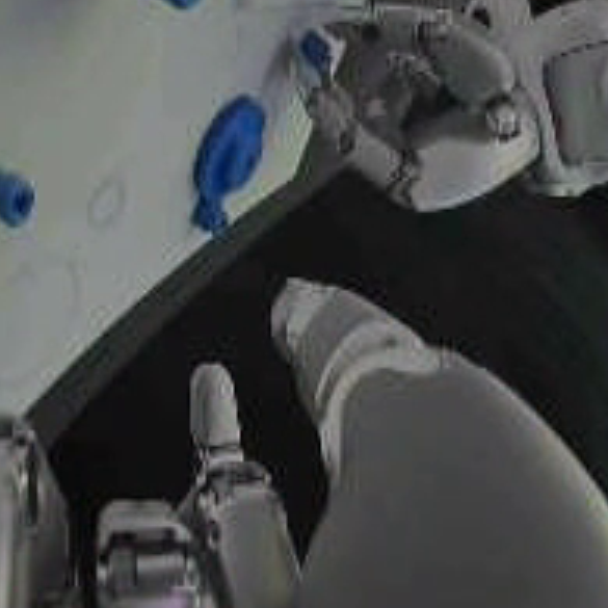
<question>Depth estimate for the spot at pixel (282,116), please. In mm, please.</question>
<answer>That's 339 mm.</answer>
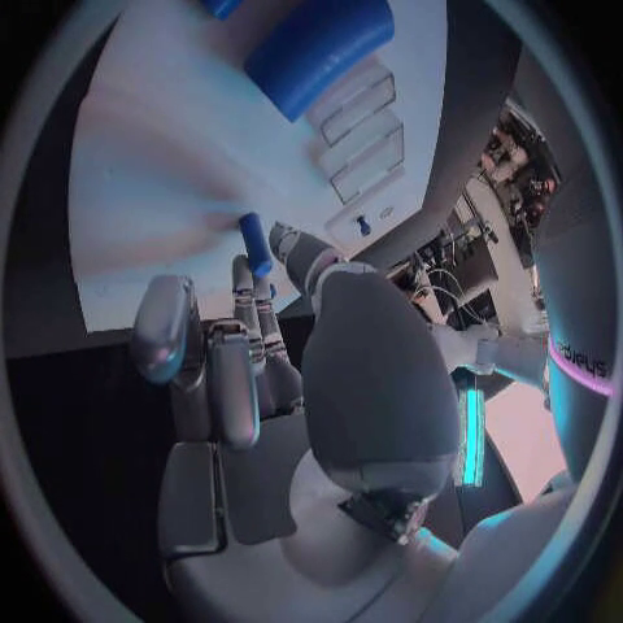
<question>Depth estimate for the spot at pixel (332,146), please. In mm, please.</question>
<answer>That's 100 mm.</answer>
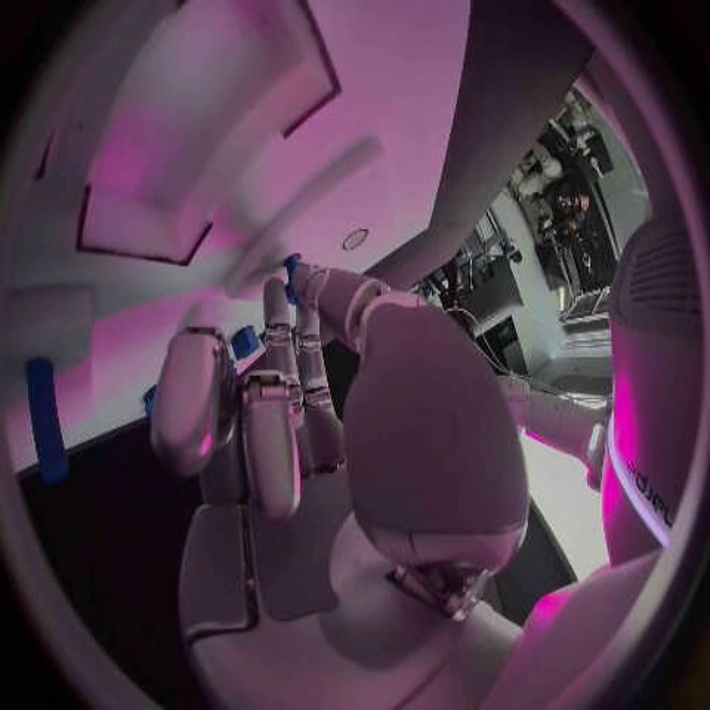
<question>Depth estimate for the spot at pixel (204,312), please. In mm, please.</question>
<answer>That's 111 mm.</answer>
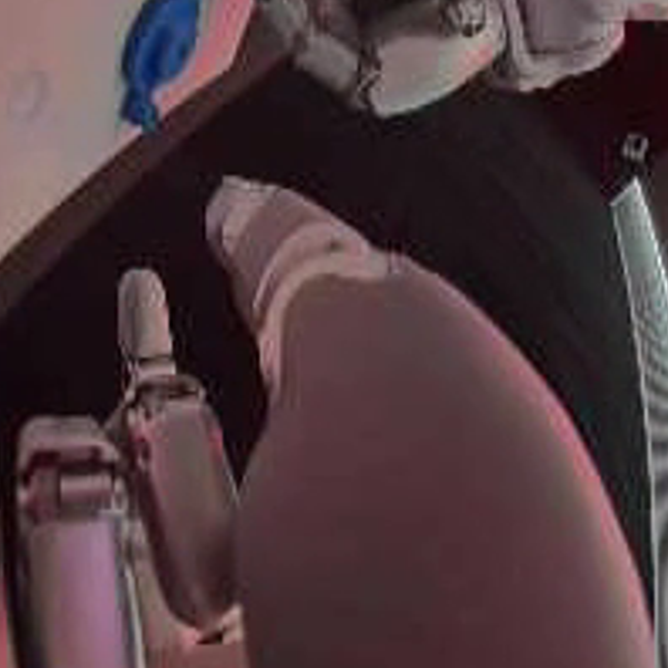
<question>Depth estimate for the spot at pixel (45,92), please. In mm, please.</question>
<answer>That's 175 mm.</answer>
